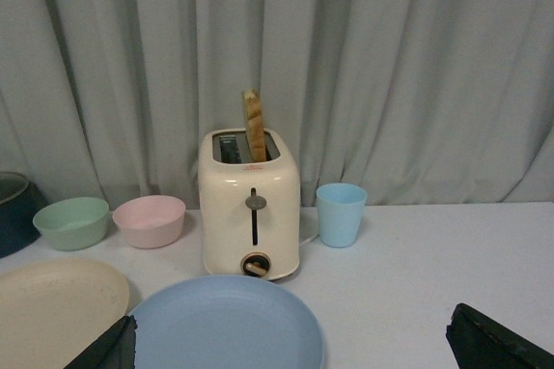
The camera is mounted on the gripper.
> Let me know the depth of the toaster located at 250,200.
approx. 17.5 in
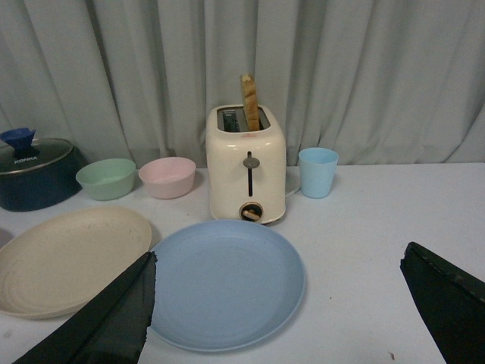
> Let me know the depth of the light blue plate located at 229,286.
approx. 16.2 in
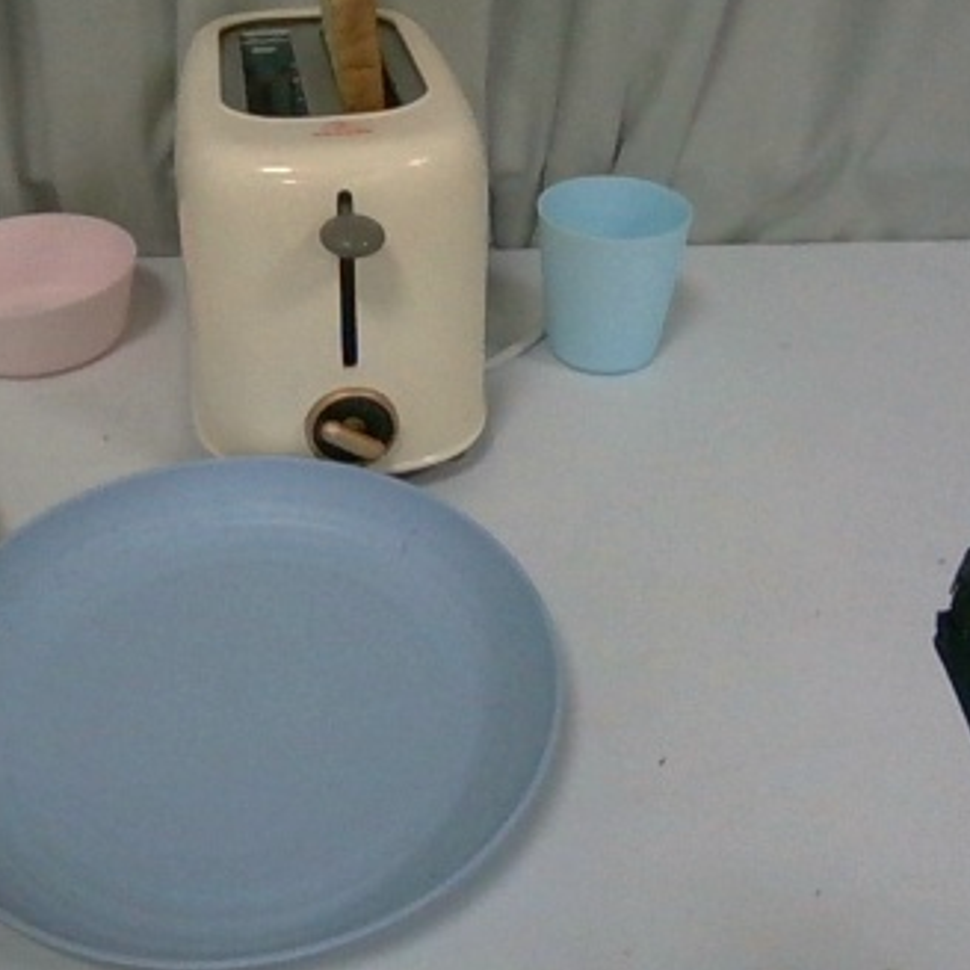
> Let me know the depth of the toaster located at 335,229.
approx. 17.5 in
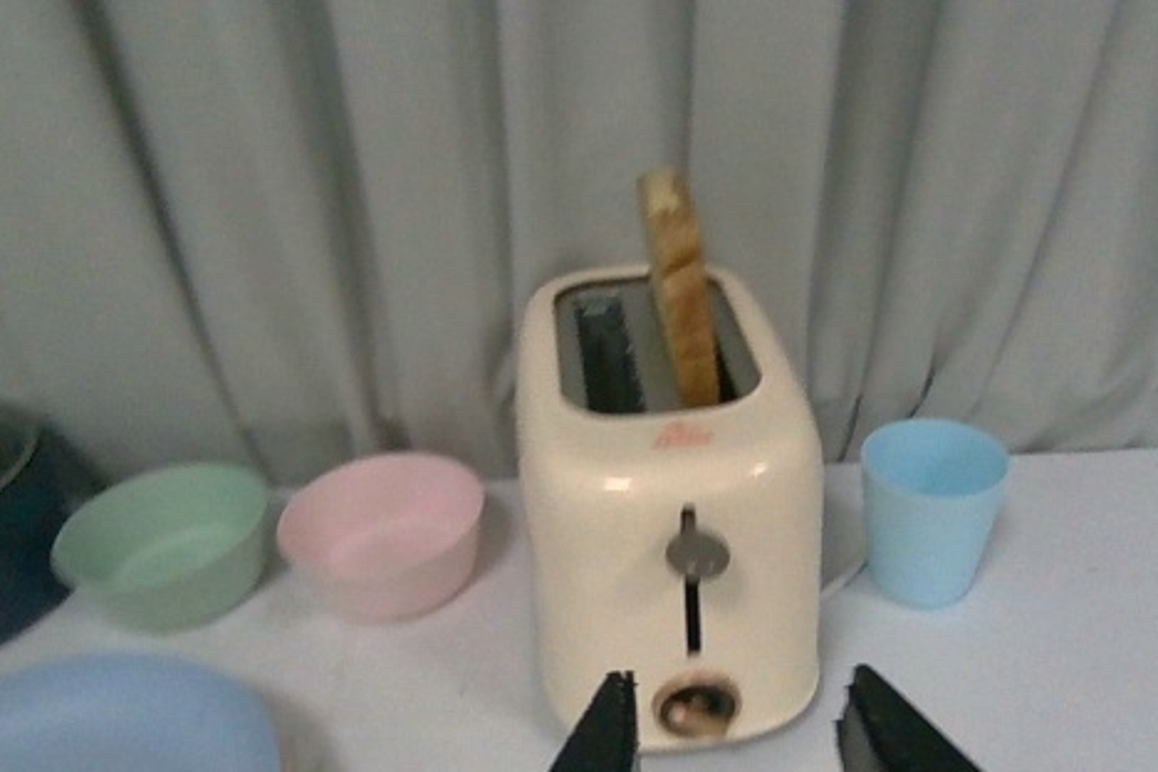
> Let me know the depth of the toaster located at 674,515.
approx. 15.2 in
